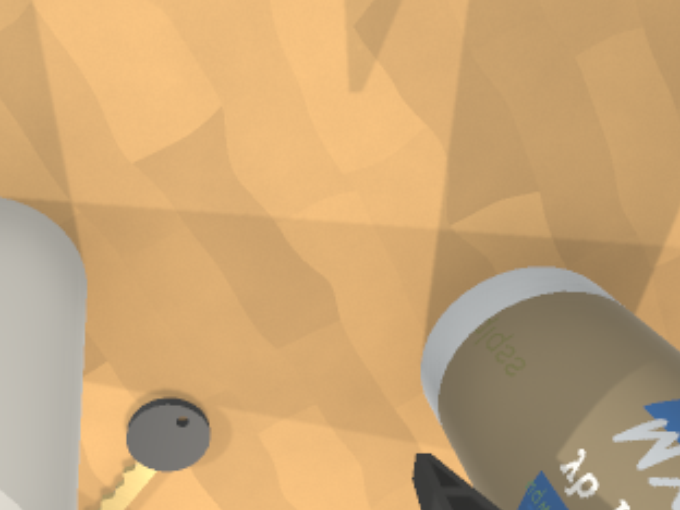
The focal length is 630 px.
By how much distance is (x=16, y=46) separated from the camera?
141 millimetres

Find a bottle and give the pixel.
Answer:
(678,498)

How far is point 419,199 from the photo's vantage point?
0.186 m

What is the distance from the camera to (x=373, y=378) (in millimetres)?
211

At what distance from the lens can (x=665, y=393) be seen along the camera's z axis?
0.506 feet

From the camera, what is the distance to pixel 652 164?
19.8cm

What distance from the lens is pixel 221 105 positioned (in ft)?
0.524

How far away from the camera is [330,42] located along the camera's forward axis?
159 mm

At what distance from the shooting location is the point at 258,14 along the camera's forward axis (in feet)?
0.497

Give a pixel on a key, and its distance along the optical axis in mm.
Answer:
(155, 452), 201 mm
